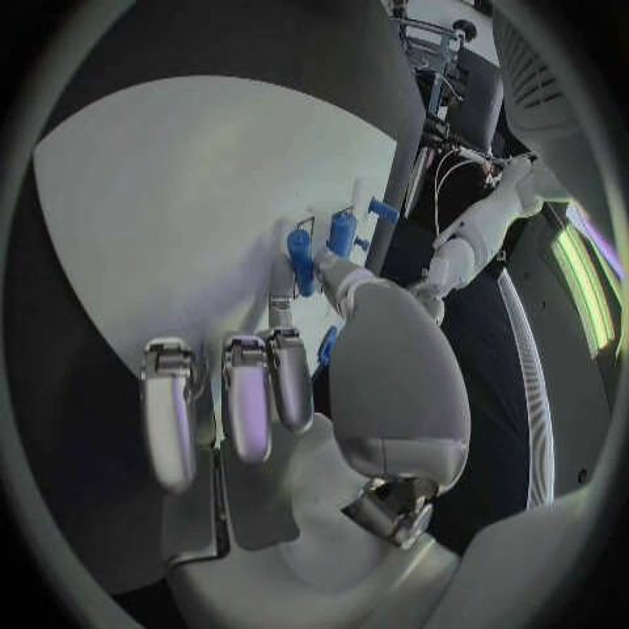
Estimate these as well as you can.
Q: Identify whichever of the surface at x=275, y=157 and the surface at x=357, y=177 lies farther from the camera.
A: The surface at x=357, y=177
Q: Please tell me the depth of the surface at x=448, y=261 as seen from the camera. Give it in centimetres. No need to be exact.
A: 30 cm
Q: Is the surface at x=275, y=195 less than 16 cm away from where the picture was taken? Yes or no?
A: Yes
